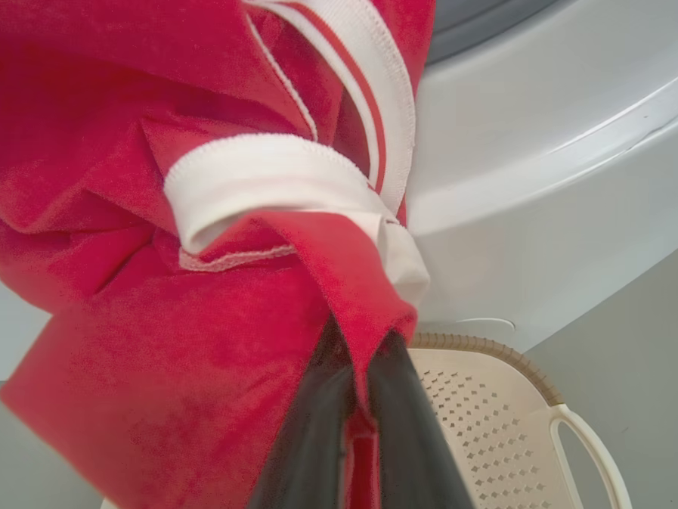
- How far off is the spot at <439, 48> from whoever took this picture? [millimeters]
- ~130 millimeters
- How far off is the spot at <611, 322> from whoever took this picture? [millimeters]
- ~504 millimeters
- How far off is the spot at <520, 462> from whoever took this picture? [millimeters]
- ~281 millimeters
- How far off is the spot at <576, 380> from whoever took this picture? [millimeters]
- ~446 millimeters
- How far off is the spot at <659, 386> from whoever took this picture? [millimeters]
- ~459 millimeters
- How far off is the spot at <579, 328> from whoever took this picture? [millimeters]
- ~488 millimeters
